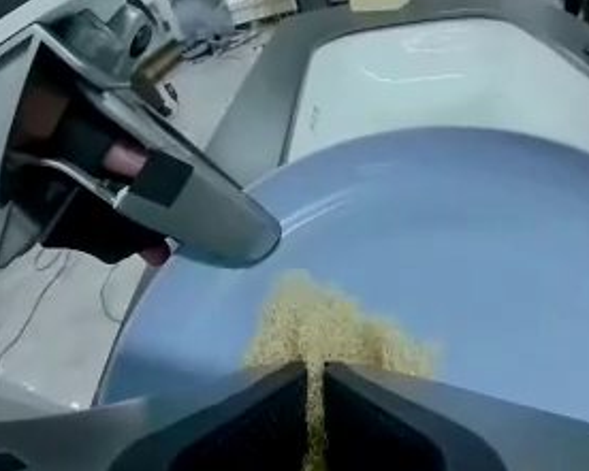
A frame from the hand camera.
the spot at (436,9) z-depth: 16 inches
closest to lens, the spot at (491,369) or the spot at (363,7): the spot at (491,369)
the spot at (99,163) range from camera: 4 inches
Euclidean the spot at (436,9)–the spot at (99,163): 21 inches
